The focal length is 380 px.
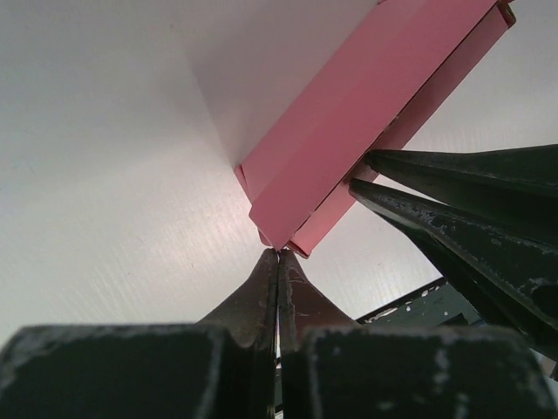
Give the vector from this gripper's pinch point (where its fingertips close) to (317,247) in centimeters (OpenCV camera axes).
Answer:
(2.7, 0.7, 10.7)

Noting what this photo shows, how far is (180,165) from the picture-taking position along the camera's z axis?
21.4 centimetres

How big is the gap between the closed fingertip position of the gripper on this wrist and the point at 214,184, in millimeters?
89

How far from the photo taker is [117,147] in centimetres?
20.2

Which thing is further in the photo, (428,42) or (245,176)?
(245,176)

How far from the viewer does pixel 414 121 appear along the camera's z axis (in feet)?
0.499

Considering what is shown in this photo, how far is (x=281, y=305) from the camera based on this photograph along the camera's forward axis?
91 mm

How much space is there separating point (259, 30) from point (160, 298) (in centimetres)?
17.1

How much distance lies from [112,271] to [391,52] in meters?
0.193

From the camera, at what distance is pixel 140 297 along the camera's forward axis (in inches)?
9.37

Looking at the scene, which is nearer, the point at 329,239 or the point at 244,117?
the point at 244,117

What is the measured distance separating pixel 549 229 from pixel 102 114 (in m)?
0.198

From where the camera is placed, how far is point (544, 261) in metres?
0.086

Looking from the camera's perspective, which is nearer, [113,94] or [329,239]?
[113,94]

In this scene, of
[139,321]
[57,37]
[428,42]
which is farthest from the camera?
[139,321]

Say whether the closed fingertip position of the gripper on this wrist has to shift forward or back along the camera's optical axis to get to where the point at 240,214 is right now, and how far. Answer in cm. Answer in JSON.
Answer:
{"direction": "forward", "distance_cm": 8.4}

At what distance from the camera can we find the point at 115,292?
23.3cm

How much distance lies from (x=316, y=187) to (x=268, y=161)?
6.6 centimetres

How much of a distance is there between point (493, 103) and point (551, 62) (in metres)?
0.048

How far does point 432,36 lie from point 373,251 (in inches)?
6.64

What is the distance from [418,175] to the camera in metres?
0.126

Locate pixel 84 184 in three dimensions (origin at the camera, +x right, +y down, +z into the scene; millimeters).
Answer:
(-106, -14, 205)

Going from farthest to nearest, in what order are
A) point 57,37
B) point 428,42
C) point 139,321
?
point 139,321 > point 57,37 > point 428,42

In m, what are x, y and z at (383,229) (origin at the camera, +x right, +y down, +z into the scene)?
(0.073, 0.014, 0.263)

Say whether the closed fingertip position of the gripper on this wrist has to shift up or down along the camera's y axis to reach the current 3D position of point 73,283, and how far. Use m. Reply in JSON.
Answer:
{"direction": "down", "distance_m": 0.026}

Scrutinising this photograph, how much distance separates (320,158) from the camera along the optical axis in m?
0.136

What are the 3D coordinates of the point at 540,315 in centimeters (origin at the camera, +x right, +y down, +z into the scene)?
(5.9, 2.4, 8.3)
